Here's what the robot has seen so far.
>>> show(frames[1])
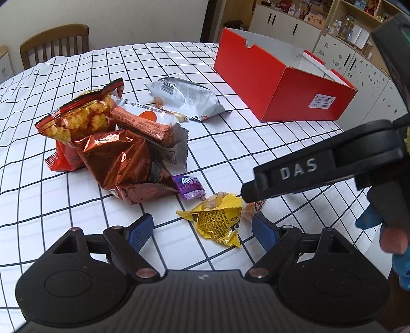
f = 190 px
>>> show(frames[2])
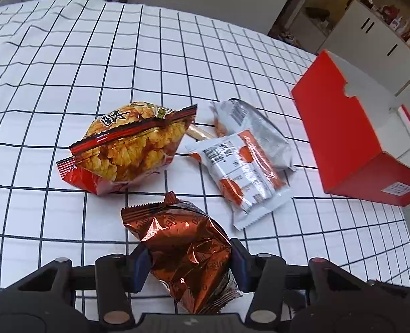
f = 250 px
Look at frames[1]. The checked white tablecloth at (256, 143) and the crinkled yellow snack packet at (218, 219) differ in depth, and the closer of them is the crinkled yellow snack packet.
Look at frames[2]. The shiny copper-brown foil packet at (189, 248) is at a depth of 138 mm.
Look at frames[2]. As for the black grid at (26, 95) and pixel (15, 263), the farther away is the black grid at (26, 95).
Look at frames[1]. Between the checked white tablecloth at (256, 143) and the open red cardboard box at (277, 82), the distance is 99 mm.
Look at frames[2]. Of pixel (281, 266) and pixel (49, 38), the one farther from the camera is pixel (49, 38).
